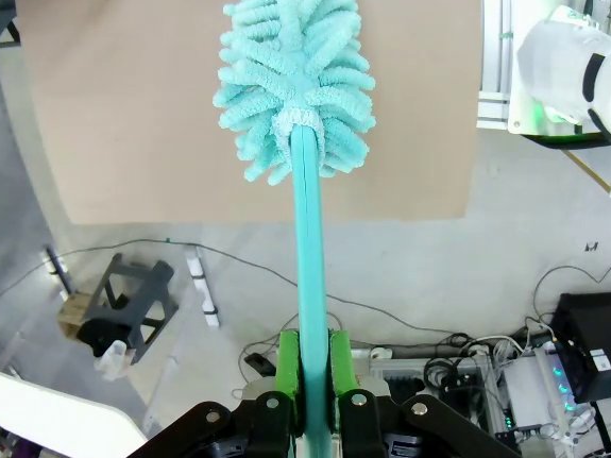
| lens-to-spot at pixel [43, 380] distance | 2.6 m |
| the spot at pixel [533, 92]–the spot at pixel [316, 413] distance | 0.5 m |
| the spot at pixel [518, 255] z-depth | 1.5 m |
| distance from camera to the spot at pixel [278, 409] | 0.1 m |
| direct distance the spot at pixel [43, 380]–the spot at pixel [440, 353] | 3.2 m |
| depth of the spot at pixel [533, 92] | 0.5 m |
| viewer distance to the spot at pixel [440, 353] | 1.8 m |
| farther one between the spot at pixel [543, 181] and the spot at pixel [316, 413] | the spot at pixel [543, 181] |
